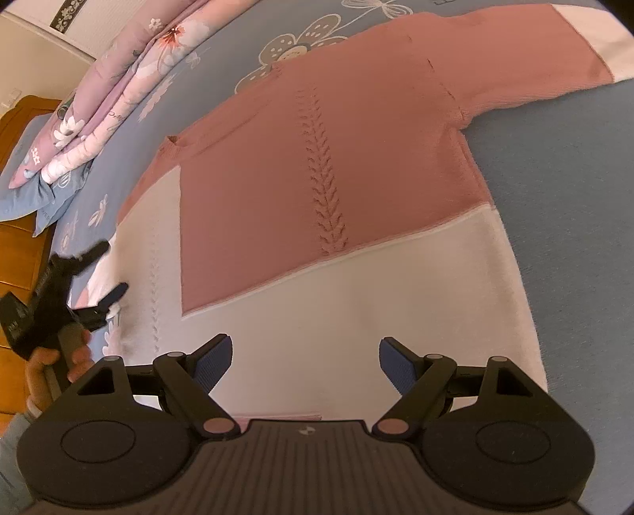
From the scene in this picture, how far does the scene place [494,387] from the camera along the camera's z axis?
0.065 m

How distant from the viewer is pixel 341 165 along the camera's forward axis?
21.7 centimetres

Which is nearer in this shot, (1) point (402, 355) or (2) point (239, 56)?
(1) point (402, 355)

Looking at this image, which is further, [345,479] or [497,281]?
[497,281]

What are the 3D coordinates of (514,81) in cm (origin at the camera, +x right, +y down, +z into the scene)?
(15.9, -14.4, 14.6)

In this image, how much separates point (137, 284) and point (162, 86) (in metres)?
0.558

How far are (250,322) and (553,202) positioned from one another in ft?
0.777

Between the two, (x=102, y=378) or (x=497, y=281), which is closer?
(x=102, y=378)

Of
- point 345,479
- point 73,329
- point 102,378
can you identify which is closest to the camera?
point 345,479

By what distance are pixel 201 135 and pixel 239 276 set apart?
22.3 cm

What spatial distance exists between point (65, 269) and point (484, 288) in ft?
1.164

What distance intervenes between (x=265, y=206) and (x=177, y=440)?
21.9cm

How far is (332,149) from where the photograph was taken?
0.739ft

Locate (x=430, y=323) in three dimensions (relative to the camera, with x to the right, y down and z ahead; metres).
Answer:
(0.073, 0.031, 0.161)

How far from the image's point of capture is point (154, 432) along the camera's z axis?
0.170ft

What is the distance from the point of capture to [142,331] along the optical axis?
317 millimetres

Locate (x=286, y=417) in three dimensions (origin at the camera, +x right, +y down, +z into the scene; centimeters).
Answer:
(-1.4, 10.6, 19.6)

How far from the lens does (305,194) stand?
23.0 centimetres

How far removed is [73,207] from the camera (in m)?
0.801

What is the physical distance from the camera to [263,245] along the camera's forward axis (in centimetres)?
24.1

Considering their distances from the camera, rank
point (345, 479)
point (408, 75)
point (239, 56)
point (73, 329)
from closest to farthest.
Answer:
point (345, 479) → point (408, 75) → point (73, 329) → point (239, 56)

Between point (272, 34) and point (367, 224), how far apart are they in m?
0.396

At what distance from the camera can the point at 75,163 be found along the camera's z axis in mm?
763
